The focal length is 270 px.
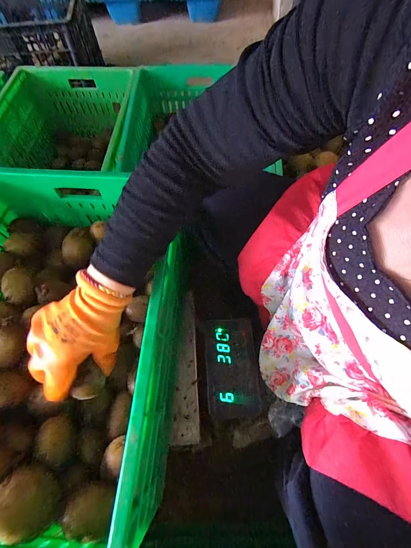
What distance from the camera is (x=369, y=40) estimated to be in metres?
0.161

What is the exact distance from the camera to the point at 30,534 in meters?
0.285

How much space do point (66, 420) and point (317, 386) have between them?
1.159 feet

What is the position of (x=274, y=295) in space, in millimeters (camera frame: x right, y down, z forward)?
(119, 38, 468)

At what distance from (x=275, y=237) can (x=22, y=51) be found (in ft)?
3.435

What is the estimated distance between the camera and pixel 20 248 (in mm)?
490

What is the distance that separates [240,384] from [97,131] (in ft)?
2.974

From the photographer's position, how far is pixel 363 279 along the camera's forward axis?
0.232 metres

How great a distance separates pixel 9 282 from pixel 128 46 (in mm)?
1620

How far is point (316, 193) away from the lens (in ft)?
1.376

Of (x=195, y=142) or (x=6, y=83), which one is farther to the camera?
(x=6, y=83)

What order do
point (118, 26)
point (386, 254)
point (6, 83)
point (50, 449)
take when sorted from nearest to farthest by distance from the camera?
point (386, 254) → point (50, 449) → point (6, 83) → point (118, 26)

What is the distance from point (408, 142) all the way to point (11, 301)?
511 millimetres

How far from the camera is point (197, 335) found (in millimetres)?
580

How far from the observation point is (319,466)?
10.75 inches

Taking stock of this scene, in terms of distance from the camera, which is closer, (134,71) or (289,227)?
(289,227)

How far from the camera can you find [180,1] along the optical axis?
1.349 m

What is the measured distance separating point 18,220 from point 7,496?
0.425 m

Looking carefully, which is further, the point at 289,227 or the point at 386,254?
the point at 289,227

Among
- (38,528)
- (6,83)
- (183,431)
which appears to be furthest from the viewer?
(6,83)

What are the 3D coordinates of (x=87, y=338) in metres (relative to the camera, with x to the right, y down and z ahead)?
(-0.134, 0.074, 0.308)

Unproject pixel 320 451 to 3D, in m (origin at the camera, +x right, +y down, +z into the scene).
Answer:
(0.119, 0.183, 0.278)

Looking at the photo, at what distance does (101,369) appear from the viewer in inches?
14.22
